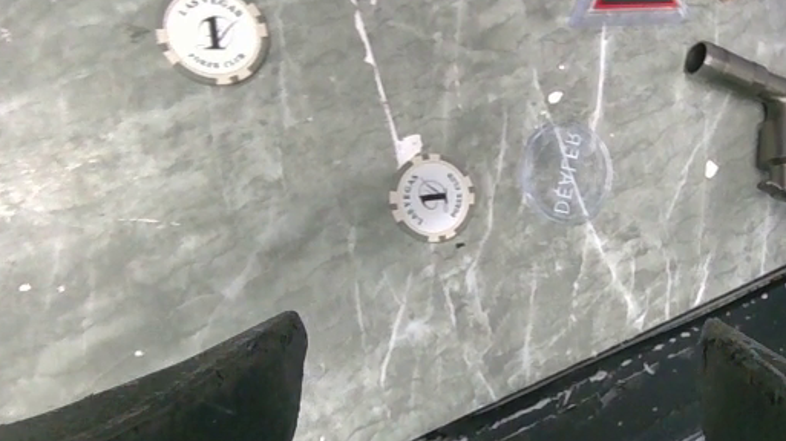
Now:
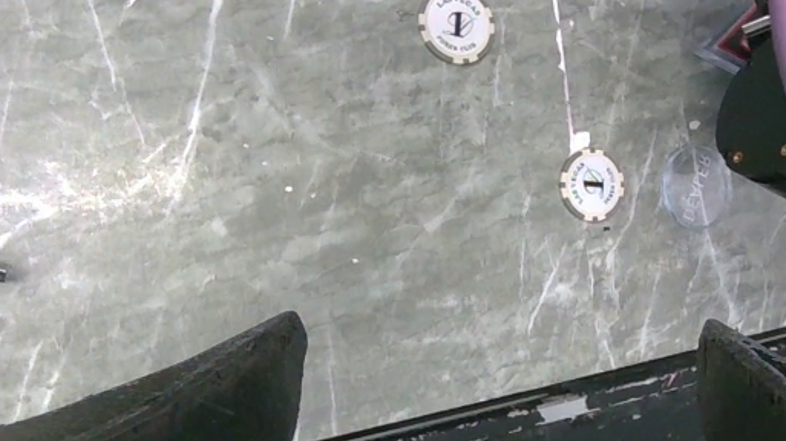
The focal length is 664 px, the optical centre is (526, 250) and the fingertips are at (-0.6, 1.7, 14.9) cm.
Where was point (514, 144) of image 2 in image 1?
[322, 169]
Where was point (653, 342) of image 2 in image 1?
[539, 360]
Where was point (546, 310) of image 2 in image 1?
[399, 354]
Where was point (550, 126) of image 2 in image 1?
[366, 137]
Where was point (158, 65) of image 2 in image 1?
out of view
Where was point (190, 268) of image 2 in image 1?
out of view
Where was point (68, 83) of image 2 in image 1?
out of view
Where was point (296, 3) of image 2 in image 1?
out of view
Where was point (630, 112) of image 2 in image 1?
[469, 98]
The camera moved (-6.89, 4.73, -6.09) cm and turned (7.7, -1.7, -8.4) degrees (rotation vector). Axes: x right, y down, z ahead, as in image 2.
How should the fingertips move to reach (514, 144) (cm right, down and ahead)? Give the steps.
Match in image 1: (322, 169)
Lens distortion: small
Without the rotation = (322, 169) rotated by (-7.7, 1.7, 8.4) degrees = (353, 232)
Disparity in x = 353 - 514 = -161 px
Pixels from centre = 353 - 526 = -173 px
Depth = (focal length * move right - pixels from centre * move ahead) / disparity = (664 * (-6.89) - (-173) * (-6.09)) / (-161) = (-4574.96 - 1053.57) / (-161) = -5628.53 / (-161) = 35.0 cm
Right of the camera = (x - centre x) * depth / focal length = (514 - 526) * 35.0 / 664 = -0.6 cm
Down from the camera = (y - centre y) * depth / focal length = (144 - 250) * 35.0 / 664 = -5.6 cm
Offset = (right, down, depth) - fingertips = (-0.6, -5.6, 35.0) - (-0.6, 1.7, 14.9) = (0.0, -7.3, 20.1) cm
If I closed now, would that point be between the fingertips? no
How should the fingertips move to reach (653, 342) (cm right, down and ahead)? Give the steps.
Match in image 1: (539, 360)
Lens distortion: small
Without the rotation = (539, 360) rotated by (-7.7, 1.7, 8.4) degrees = (536, 456)
Disparity in x = 536 - 653 = -117 px
Pixels from centre = 536 - 526 = 10 px
Depth = (focal length * move right - pixels from centre * move ahead) / disparity = (664 * (-6.89) - 10 * (-6.09)) / (-117) = (-4574.96 - (-60.9)) / (-117) = -4514.06 / (-117) = 38.6 cm
Right of the camera = (x - centre x) * depth / focal length = (653 - 526) * 38.6 / 664 = 7.4 cm
Down from the camera = (y - centre y) * depth / focal length = (342 - 250) * 38.6 / 664 = 5.3 cm
Offset = (right, down, depth) - fingertips = (7.4, 5.3, 38.6) - (-0.6, 1.7, 14.9) = (8.0, 3.6, 23.7) cm
If I closed now, would that point be between the fingertips? no
